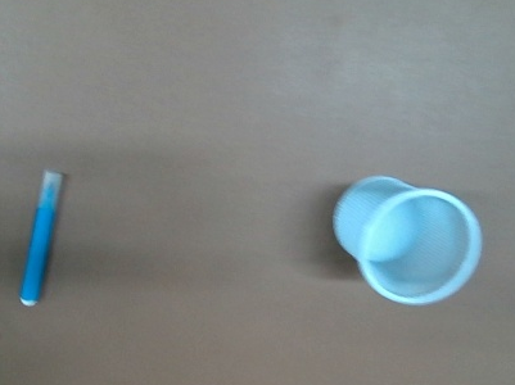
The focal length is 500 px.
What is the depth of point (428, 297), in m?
0.385
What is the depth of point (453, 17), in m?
0.417
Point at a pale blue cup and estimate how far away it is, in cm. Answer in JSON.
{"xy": [412, 238], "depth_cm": 45.9}
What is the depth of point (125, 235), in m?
0.471
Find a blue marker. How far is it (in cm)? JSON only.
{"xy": [50, 186], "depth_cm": 45.4}
